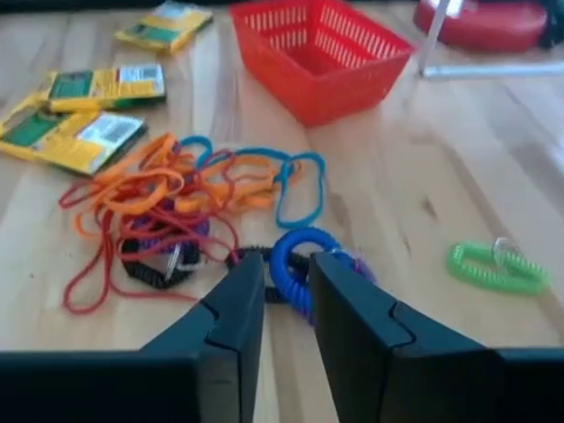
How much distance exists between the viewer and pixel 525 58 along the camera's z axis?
1.437 ft

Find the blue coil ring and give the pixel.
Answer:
(294, 259)

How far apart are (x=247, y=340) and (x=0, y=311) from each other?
0.728ft

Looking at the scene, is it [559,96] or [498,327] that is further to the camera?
[559,96]

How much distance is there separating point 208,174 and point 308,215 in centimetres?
8.1

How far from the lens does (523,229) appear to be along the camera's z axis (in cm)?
27.9

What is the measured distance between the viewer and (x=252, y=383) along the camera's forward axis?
7.6cm

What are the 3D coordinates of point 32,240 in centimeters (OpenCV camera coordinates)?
(-16.8, 1.9, 24.6)

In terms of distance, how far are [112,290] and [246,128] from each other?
0.177 meters

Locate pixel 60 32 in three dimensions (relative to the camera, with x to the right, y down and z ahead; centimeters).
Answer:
(-26.4, -21.4, 43.6)

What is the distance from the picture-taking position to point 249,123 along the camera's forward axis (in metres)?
0.339

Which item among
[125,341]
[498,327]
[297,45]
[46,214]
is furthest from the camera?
[297,45]

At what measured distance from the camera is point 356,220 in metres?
0.275

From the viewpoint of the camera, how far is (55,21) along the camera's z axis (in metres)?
0.454

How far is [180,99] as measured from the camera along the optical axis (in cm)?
35.8

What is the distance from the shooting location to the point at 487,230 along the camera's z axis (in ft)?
0.905

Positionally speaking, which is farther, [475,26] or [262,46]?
[475,26]

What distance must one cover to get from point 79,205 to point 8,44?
0.944ft
